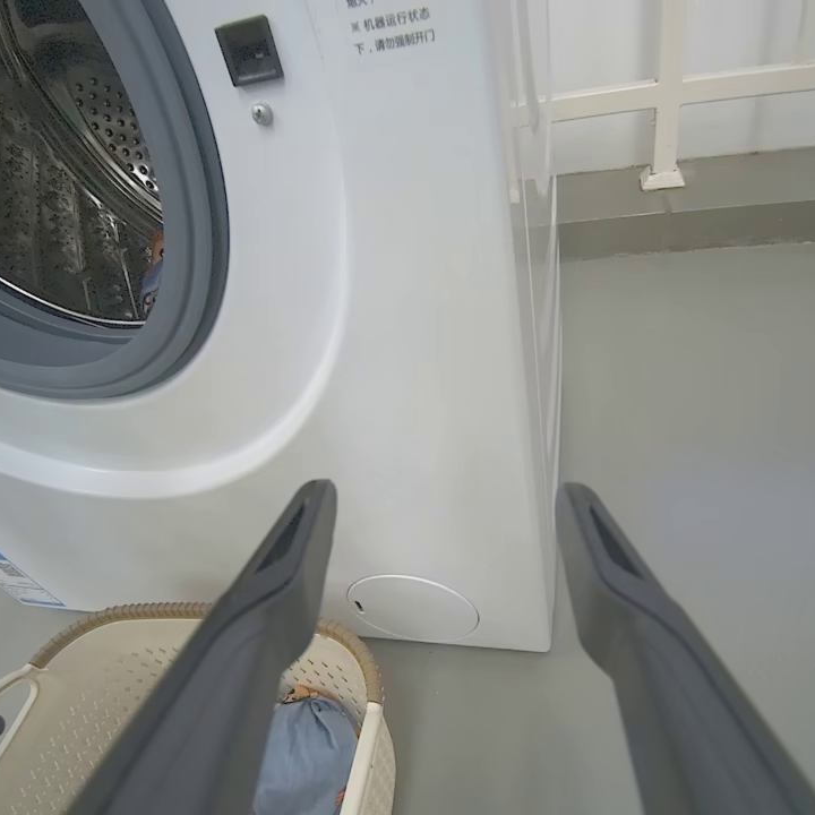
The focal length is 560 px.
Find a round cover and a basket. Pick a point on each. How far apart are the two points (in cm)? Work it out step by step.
Round cover: pixel (412, 606), depth ≈ 41.8 cm
Basket: pixel (89, 679), depth ≈ 41.6 cm
Offset in the image plane ≈ 25.3 cm
Depth offset = 41.8 - 41.6 = 0.2 cm
Total distance = √(offset in the image plane² + depth offset²) = √(25.3² + 0.2²) = 25.3 cm
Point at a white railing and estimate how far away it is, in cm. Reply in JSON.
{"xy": [667, 102], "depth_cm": 84.7}
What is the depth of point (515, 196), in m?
0.219
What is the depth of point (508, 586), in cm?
38.0
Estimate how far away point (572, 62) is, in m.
0.879
